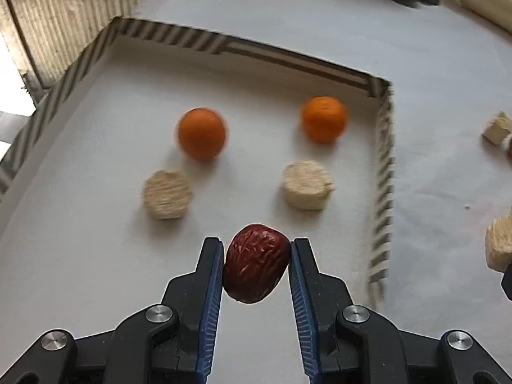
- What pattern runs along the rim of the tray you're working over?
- Dark and light diagonal stripes
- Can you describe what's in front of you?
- I'm looking down at a shallow white tray on a pale surface, with a few small rounded and chunky pieces spread out inside it. My dark gripper fingers are in the foreground holding a small item, and a few more pieces are off to the right, outside the tray.
- Of the object seen at x=256, y=270 and the striped tray seen at x=381, y=161, which one is farther from the camera?
- The striped tray.
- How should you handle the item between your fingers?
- Hold it with a gentle, steady grip so that it doesn't get crushed or slip out.
- For a two-finger grasp, how wide is the object seen at x=256, y=270?
- About 2.1 cm.
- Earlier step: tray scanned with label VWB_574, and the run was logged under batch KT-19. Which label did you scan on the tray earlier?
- VWB_574
